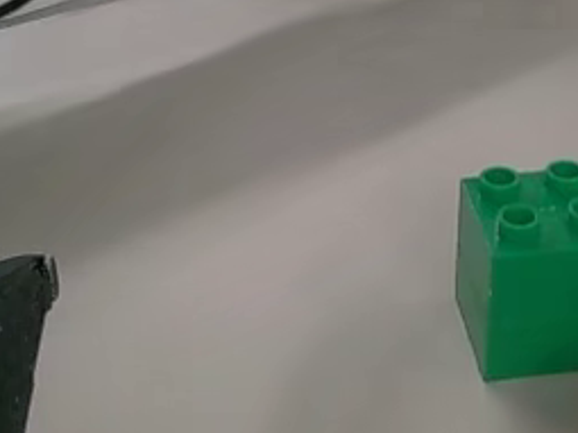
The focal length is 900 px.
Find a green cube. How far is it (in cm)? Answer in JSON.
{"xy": [547, 245], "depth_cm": 19.3}
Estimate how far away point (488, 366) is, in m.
0.21
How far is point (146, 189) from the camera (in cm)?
28.9
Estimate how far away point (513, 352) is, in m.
0.21
